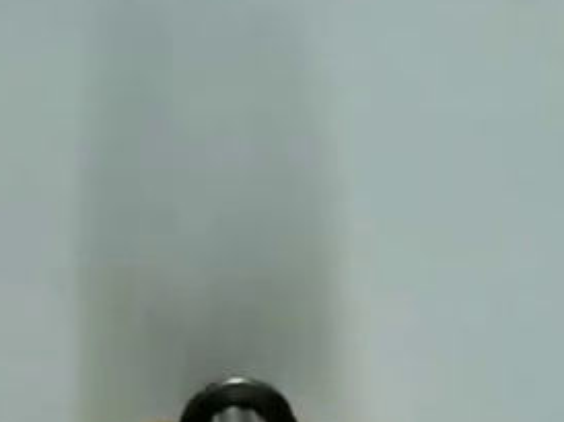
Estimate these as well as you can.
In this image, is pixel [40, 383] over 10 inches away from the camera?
nope
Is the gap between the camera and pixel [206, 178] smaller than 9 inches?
yep
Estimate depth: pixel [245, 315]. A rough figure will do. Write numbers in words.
six inches
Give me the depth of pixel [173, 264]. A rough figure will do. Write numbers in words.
six inches
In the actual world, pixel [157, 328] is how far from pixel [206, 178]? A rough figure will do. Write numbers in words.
two inches
